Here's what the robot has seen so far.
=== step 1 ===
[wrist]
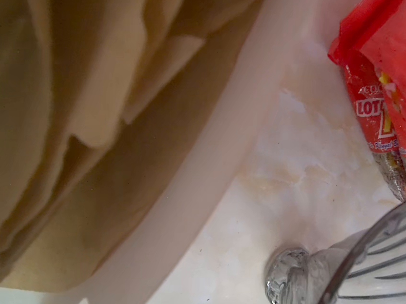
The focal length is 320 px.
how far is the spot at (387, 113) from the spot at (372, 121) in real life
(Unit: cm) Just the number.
1.4
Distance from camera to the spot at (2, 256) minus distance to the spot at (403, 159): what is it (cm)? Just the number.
-7.0
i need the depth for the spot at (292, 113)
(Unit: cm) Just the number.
16.2
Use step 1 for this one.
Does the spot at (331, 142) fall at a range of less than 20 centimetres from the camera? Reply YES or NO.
YES
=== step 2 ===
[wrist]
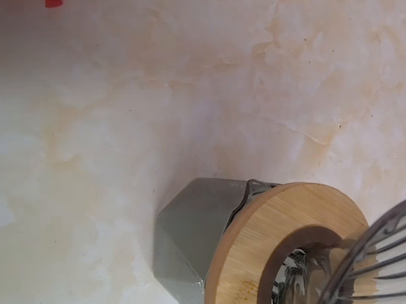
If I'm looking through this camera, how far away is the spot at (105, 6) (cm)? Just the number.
22.8
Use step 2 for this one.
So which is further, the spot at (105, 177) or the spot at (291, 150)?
spot at (291, 150)
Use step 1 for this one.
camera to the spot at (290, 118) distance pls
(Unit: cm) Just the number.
16.1
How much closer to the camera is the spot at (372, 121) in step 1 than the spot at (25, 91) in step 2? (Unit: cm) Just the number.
5.5
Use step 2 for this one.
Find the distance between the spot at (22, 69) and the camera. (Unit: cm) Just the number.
21.3
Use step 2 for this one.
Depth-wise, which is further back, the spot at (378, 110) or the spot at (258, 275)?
spot at (378, 110)
